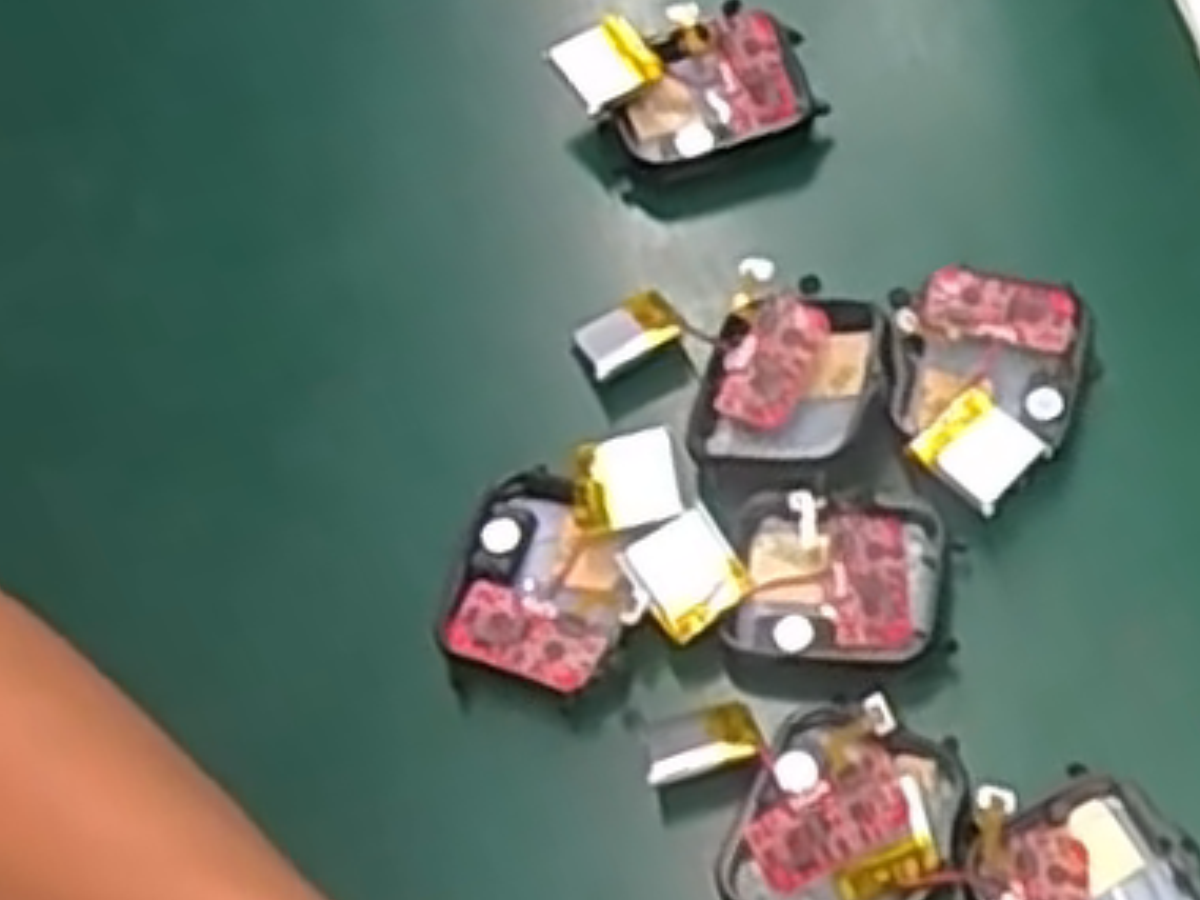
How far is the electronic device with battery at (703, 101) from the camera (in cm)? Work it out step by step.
Endpoints: (591, 117), (803, 37)
True size ≈ 5.1 cm
Apparent size = √((803 − 591)² + (117 − 37)²) = 227 px
Focal length ≈ 1860 px
Distance from the camera = focal length × true size ÷ apparent size = 1860 × 5.1 ÷ 227 = 41.8 cm
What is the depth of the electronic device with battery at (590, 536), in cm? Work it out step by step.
Endpoints: (438, 645), (708, 510)
True size ≈ 5.9 cm
Apparent size = √((708 − 438)² + (645 − 510)²) = 302 px
Distance from the camera = focal length × true size ÷ apparent size = 1860 × 5.9 ÷ 302 = 36.3 cm
